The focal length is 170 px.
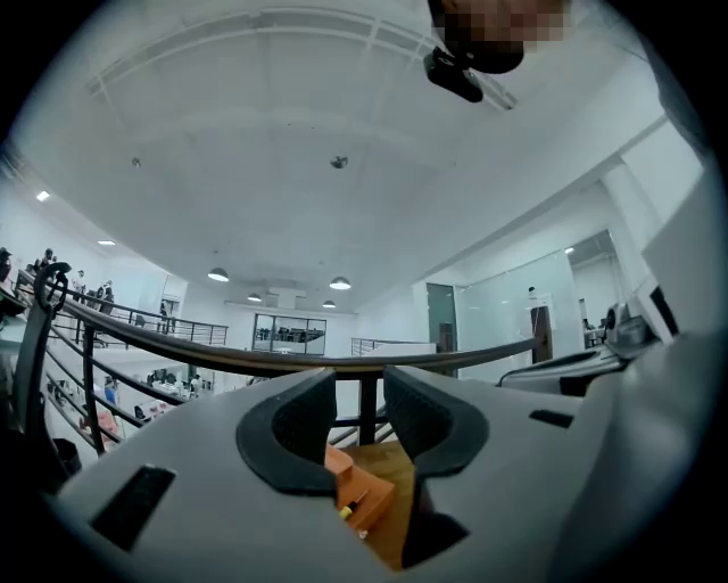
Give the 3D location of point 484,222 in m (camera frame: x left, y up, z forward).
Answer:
(-1.443, 0.778, 1.723)

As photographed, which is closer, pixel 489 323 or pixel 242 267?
pixel 489 323

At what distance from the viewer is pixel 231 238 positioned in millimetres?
3471

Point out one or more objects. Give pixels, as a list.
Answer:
- box [371,497]
- screwdriver [347,509]

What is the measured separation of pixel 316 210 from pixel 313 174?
0.779m

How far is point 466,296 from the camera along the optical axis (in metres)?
4.147

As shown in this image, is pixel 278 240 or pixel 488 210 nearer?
pixel 488 210

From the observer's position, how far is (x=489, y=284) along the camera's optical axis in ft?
11.745

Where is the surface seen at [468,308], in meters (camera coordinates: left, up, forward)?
(-2.743, -0.530, 4.048)

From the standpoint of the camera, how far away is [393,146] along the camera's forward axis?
6.247 ft

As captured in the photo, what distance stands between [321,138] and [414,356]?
2617mm

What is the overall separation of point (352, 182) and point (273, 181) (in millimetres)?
1302

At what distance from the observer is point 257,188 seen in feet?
7.986

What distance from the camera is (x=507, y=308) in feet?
10.099

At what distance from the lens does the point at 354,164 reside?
220.0 cm

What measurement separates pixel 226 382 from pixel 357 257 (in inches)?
243.60

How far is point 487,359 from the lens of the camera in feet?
2.332

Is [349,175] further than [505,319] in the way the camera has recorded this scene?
No
